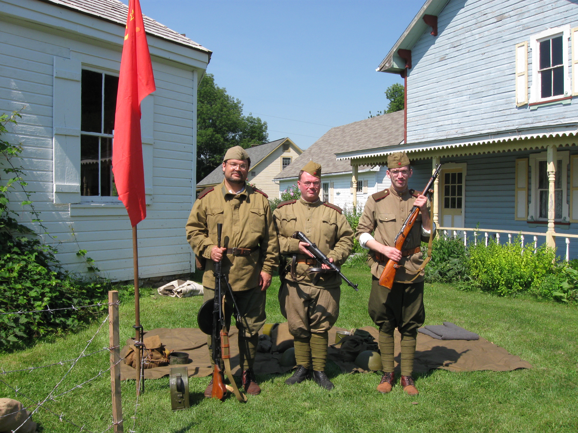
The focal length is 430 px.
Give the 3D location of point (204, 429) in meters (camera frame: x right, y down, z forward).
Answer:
(-0.66, 1.65, 3.32)

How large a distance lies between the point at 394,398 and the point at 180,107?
6596 mm

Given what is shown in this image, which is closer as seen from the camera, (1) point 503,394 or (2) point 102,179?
(1) point 503,394

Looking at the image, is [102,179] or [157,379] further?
[102,179]

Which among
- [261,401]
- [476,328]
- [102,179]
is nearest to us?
[261,401]

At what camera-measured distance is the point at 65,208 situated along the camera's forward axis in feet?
21.9

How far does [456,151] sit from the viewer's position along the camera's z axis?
34.3ft

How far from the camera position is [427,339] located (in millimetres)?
5707

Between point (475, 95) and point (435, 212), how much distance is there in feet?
12.2

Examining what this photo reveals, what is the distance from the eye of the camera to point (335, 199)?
24.0 metres

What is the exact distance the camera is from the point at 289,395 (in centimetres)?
397

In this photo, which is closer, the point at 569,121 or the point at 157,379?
the point at 157,379

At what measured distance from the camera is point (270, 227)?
4.16 metres

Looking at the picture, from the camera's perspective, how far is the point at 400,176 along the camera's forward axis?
13.5ft

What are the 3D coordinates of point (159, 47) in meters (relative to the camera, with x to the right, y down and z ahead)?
(-2.34, -3.06, 7.74)

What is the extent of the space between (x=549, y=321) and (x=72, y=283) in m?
7.08

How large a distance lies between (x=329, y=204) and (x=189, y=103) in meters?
5.32

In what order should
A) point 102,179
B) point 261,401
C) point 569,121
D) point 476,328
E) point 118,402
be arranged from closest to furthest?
1. point 118,402
2. point 261,401
3. point 476,328
4. point 102,179
5. point 569,121

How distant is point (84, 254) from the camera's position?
22.3ft

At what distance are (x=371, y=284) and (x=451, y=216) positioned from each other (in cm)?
556

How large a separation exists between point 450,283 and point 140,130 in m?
7.72

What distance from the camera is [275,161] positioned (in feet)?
127

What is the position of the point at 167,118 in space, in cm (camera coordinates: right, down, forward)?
(-230, -187, 812)
